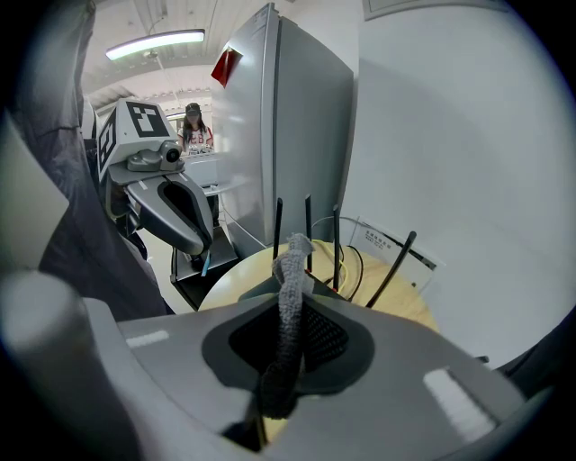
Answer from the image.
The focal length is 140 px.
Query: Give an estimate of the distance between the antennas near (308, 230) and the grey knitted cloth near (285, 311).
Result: approx. 22.2cm
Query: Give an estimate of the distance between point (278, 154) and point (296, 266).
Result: approx. 39.0cm
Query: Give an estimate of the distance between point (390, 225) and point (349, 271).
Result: approx. 20.2cm
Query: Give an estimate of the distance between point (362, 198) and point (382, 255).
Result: approx. 21.6cm
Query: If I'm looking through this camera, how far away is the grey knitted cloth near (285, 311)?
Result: approx. 8.3cm
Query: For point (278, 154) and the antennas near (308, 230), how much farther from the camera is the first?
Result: approx. 9.7cm
